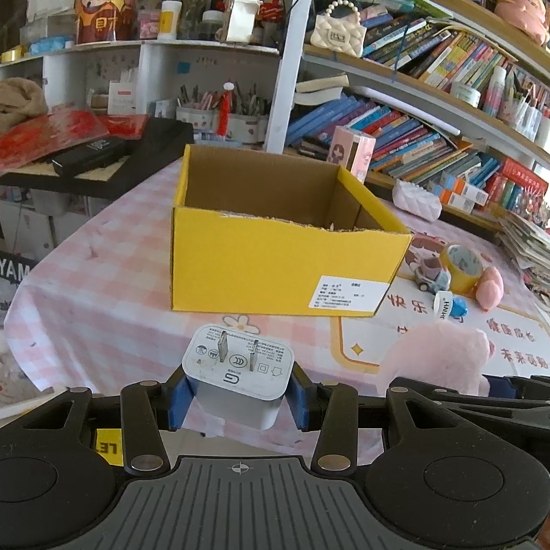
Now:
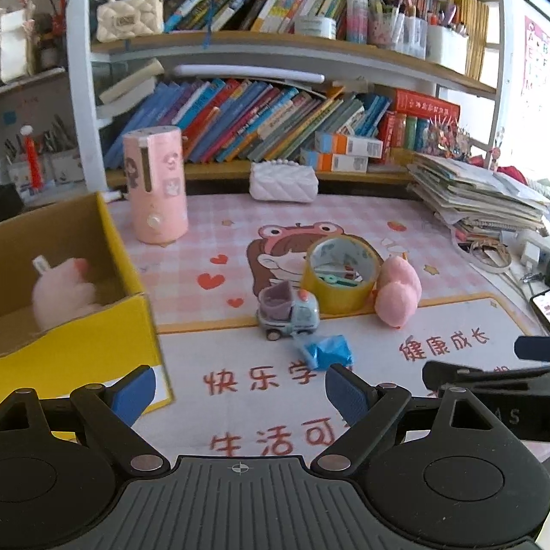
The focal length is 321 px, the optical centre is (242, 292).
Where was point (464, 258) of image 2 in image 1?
[526, 293]
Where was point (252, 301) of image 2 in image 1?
[406, 267]
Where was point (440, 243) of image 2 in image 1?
[513, 278]
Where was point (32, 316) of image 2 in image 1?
hidden
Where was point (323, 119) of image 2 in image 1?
[450, 163]
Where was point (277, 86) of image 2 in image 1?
[426, 127]
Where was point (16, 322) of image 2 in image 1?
hidden
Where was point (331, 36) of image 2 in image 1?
[475, 104]
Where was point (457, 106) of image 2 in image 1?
[546, 183]
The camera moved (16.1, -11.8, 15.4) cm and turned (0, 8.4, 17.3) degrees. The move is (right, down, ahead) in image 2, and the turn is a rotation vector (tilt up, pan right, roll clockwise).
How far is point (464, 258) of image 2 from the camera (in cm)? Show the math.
In image 1: (526, 293)
Lens distortion: too large to triangulate
Estimated depth ≈ 43.9 cm
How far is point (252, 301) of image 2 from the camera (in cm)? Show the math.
In image 1: (406, 267)
Lens distortion: too large to triangulate
Estimated depth ≈ 35.1 cm
